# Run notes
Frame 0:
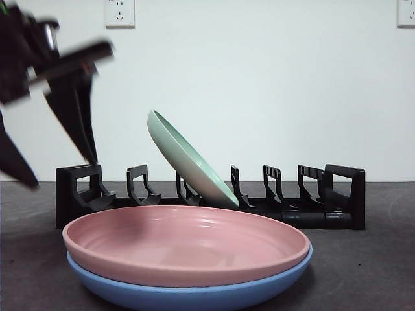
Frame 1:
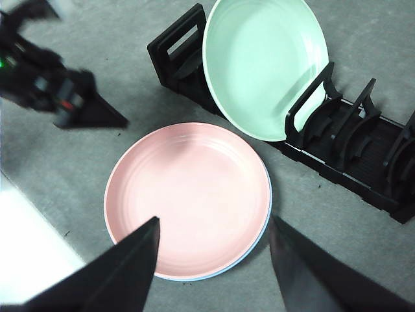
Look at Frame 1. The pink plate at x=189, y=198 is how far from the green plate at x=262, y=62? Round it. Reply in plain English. 21 cm or so.
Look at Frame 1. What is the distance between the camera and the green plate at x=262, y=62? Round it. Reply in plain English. About 39 cm.
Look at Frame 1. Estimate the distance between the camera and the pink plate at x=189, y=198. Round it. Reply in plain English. Around 38 cm.
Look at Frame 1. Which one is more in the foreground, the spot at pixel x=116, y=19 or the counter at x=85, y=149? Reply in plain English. The counter at x=85, y=149, I think.
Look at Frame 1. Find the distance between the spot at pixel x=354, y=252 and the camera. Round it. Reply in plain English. 33 cm.
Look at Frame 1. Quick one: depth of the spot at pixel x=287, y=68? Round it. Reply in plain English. The spot at pixel x=287, y=68 sits about 41 cm away.
